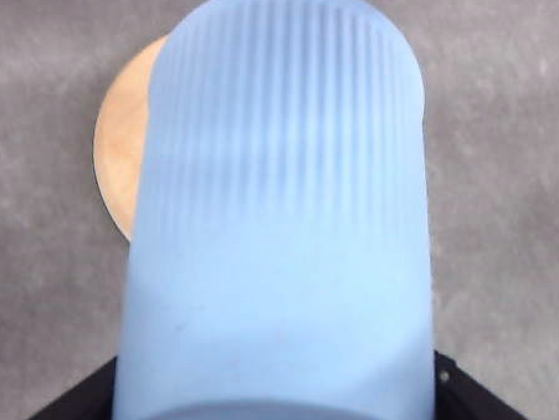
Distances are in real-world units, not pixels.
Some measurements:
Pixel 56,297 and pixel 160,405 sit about 19.9 centimetres from each other.
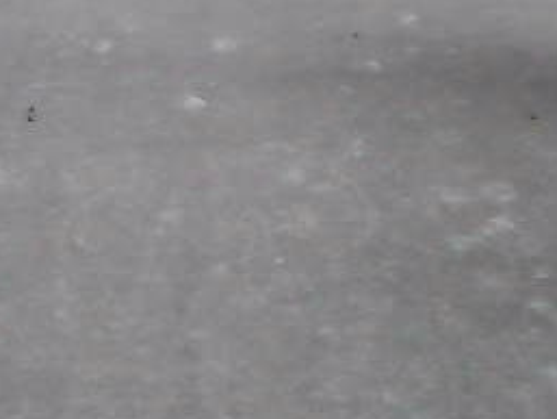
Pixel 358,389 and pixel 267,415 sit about 3.1 centimetres from each other.
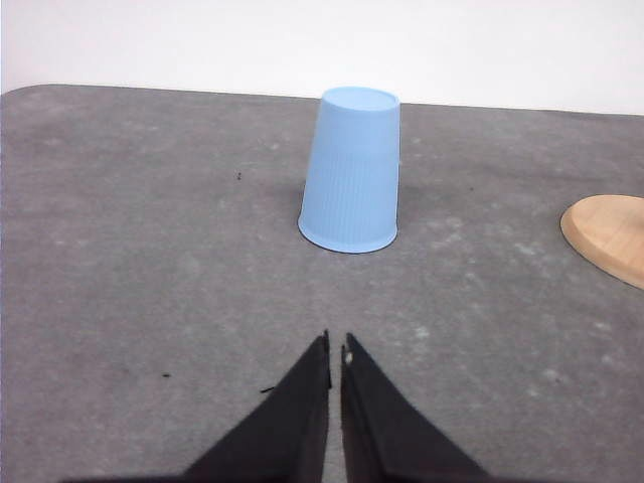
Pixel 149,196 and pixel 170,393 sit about 22.3 centimetres from each other.
